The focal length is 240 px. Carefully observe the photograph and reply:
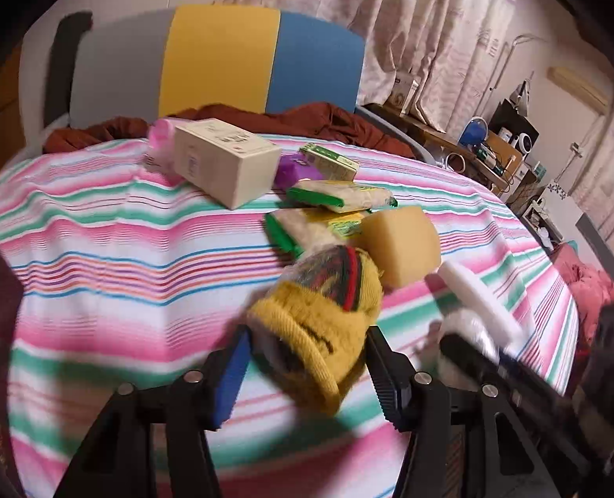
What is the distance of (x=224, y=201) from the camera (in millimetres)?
195

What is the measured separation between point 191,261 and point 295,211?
0.087m

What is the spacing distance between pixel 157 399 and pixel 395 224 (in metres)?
0.167

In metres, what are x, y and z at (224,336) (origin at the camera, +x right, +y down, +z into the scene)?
(-0.046, 0.048, 0.123)

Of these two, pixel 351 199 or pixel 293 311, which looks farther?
pixel 351 199

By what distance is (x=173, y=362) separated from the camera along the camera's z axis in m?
0.108

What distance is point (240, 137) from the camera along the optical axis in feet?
0.629

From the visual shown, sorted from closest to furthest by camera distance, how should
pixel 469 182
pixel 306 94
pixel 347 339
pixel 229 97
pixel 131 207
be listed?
pixel 347 339 < pixel 131 207 < pixel 469 182 < pixel 229 97 < pixel 306 94

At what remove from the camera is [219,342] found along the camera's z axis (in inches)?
4.70

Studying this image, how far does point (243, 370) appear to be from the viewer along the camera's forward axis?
0.315ft

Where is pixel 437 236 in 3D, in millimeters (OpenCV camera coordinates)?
(112, -12, 186)

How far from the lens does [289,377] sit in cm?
10.5

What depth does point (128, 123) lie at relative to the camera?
313mm

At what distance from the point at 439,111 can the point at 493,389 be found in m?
1.588

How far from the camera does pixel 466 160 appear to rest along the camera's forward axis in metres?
1.014

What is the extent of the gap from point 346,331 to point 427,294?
12.8cm

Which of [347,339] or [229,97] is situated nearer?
[347,339]

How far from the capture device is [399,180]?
35.9cm

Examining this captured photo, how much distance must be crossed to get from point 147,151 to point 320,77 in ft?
2.567

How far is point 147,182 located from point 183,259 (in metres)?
0.116

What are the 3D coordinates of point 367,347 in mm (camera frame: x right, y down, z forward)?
(28, 45, 104)

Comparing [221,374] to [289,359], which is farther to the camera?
[289,359]

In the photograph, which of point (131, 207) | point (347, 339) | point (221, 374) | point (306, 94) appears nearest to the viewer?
point (221, 374)
